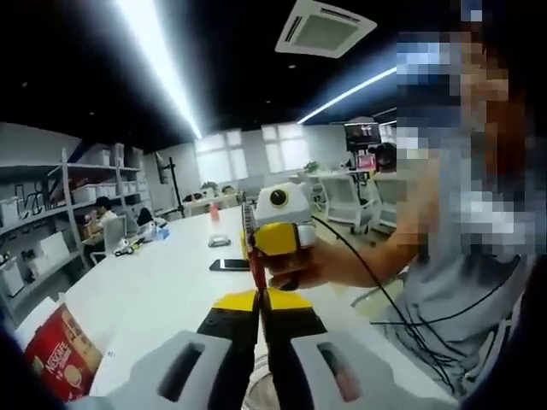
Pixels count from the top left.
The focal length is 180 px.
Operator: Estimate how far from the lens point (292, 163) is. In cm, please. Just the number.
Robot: 534.9
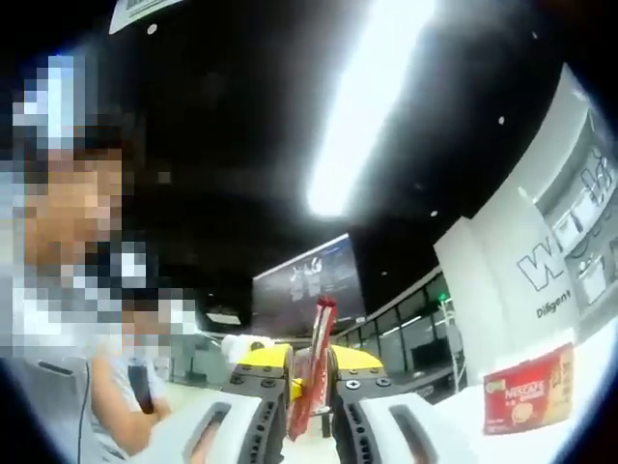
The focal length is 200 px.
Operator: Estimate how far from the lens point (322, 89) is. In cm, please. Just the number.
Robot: 125.2
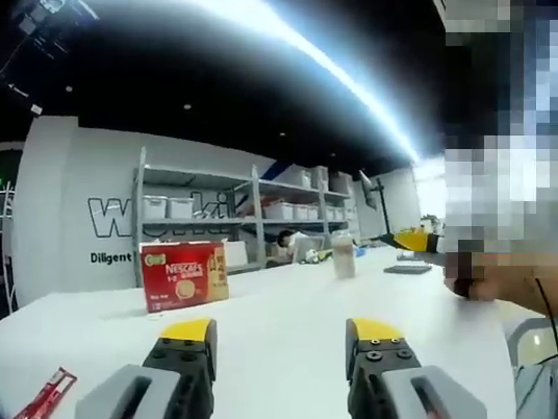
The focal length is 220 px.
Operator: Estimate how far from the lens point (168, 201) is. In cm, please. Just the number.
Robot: 215.9
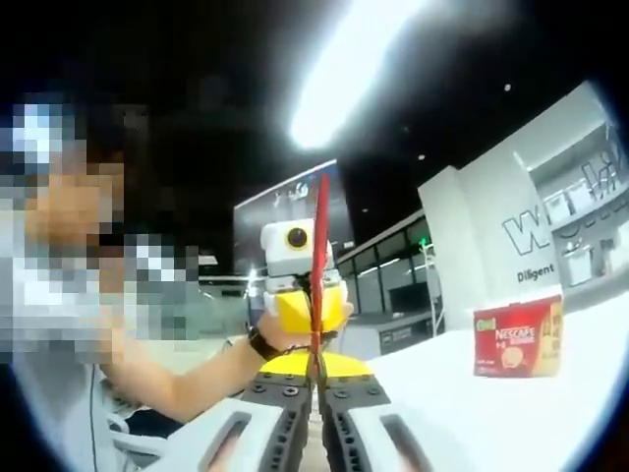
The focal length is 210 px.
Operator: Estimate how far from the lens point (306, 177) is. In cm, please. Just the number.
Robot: 79.5
